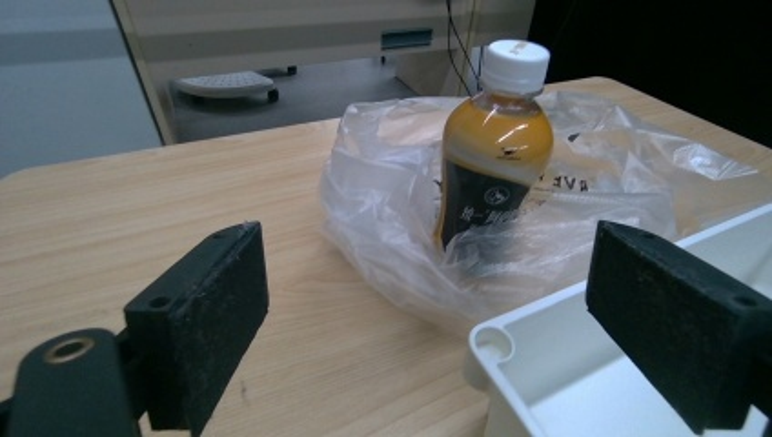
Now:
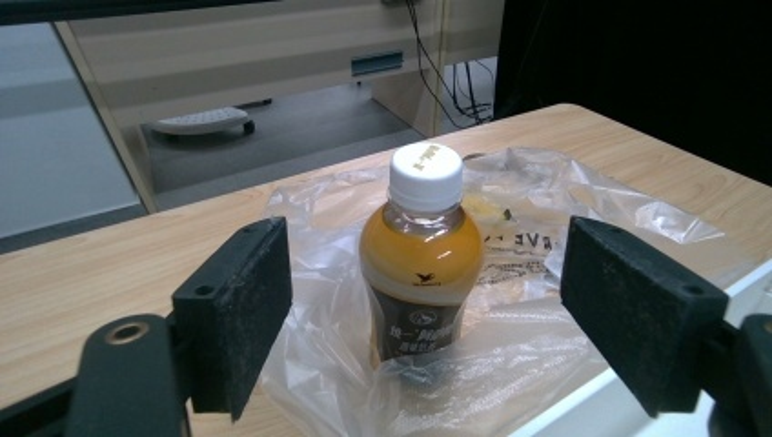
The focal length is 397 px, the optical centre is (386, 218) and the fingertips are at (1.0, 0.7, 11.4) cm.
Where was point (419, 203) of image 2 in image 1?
[509, 83]
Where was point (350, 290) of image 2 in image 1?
[422, 186]
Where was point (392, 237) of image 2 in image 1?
[481, 117]
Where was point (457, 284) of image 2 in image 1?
[531, 166]
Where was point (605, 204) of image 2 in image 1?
[643, 150]
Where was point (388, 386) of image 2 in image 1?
[466, 249]
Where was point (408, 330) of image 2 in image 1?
[480, 211]
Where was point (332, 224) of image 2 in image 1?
[394, 144]
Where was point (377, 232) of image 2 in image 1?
[467, 115]
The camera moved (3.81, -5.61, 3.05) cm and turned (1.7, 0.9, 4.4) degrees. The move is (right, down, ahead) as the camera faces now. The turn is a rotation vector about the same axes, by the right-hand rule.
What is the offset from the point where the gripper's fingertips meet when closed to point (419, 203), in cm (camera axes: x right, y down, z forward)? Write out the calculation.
Same point in image 1: (509, 83)
Lens distortion: small
With the camera's turn undone = (509, 83) rotated by (-1.7, -0.9, -4.4) degrees = (491, 88)
Shift in y = 88 − 203 = -115 px
Pixels from centre = 88 − 218 = -130 px
Depth = (focal length × move down − pixels from centre × move ahead) / shift = (397 × (-5.61) − (-130) × 3.05) / (-115) = (-2227.17 − (-396.5)) / (-115) = -1830.67 / (-115) = 15.9 cm
Right of the camera = (x − centre x) × depth / focal length = (419 − 386) × 15.9 / 397 = 1.3 cm
Down from the camera = (y − centre y) × depth / focal length = (203 − 218) × 15.9 / 397 = -0.6 cm
Offset = (right, down, depth) − fingertips = (1.3, -0.6, 15.9) − (1.0, 0.7, 11.4) = (0.3, -1.3, 4.5) cm
Would the fingertips close on that exact spot? no
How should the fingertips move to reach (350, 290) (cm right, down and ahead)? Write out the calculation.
Same point in image 1: (422, 186)
Lens distortion: small
With the camera's turn undone = (422, 186) rotated by (-1.7, -0.9, -4.4) degrees = (414, 195)
Shift in y = 195 − 290 = -95 px
Pixels from centre = 195 − 218 = -23 px
Depth = (focal length × move down − pixels from centre × move ahead) / shift = (397 × (-5.61) − (-23) × 3.05) / (-95) = (-2227.17 − (-70.15)) / (-95) = -2157.02 / (-95) = 22.7 cm
Right of the camera = (x − centre x) × depth / focal length = (350 − 386) × 22.7 / 397 = -2.1 cm
Down from the camera = (y − centre y) × depth / focal length = (290 − 218) × 22.7 / 397 = 4.1 cm
Offset = (right, down, depth) − fingertips = (-2.1, 4.1, 22.7) − (1.0, 0.7, 11.4) = (-3.1, 3.4, 11.3) cm
Would the fingertips close on that exact spot? no
